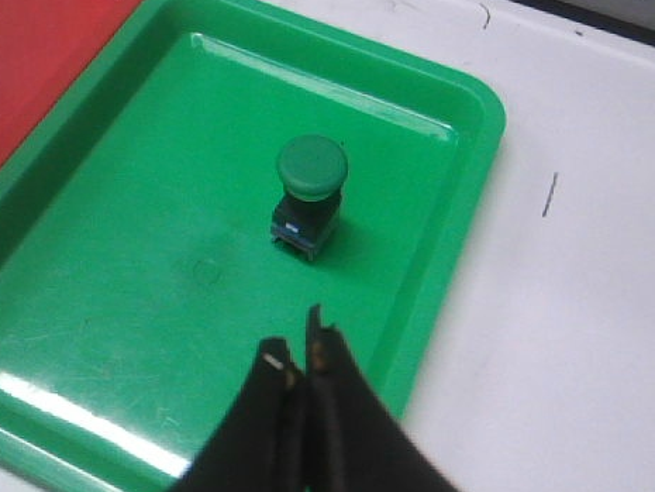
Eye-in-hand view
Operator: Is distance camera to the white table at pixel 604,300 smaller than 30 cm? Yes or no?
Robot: no
